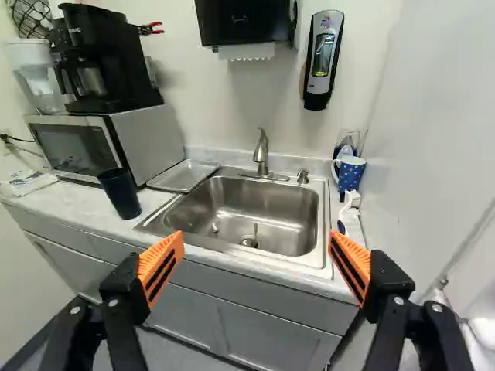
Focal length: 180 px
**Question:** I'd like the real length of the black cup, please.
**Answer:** ~6.9 inches.

